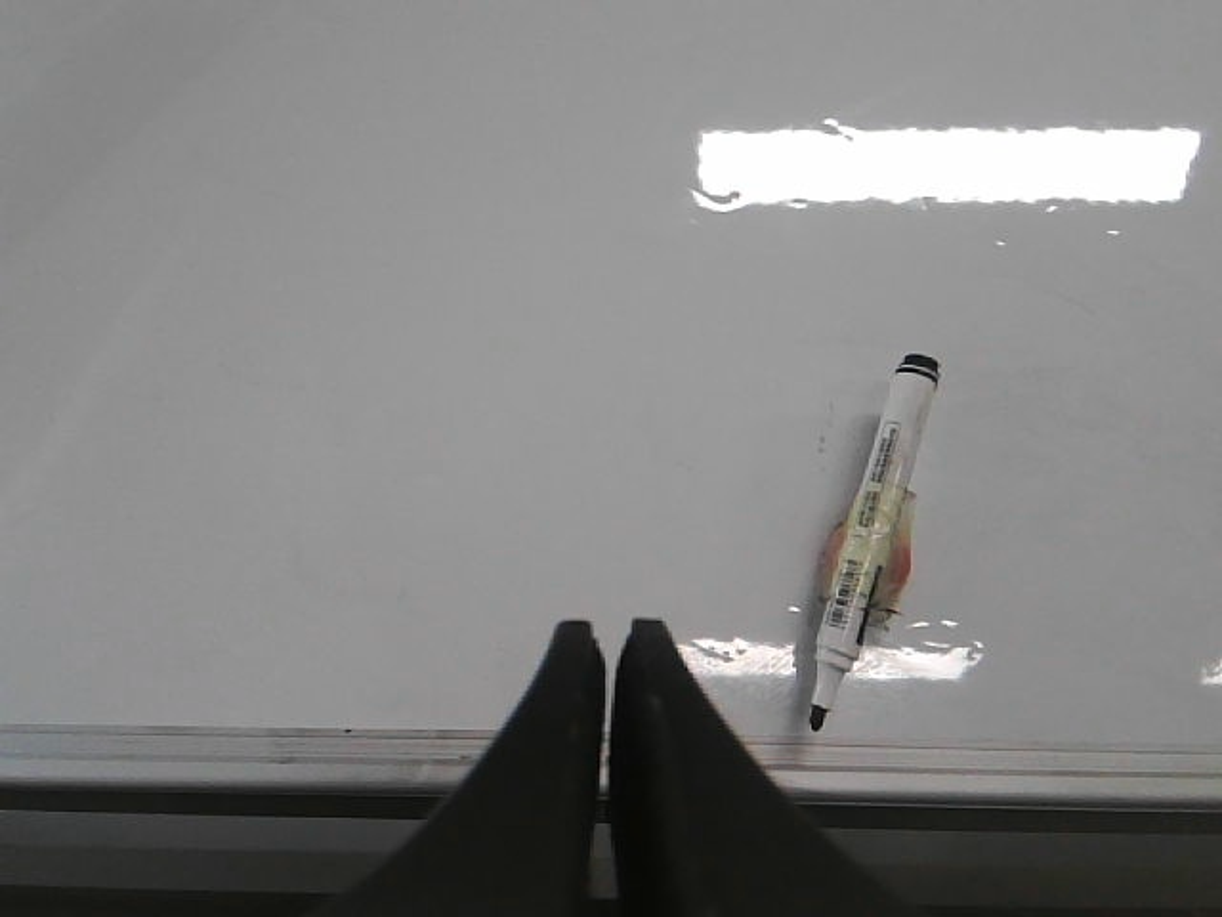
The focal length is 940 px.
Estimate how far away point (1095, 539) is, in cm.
35.2
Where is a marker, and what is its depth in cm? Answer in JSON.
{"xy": [871, 526], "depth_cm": 33.2}
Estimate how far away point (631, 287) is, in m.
0.380
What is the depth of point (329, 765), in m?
0.318
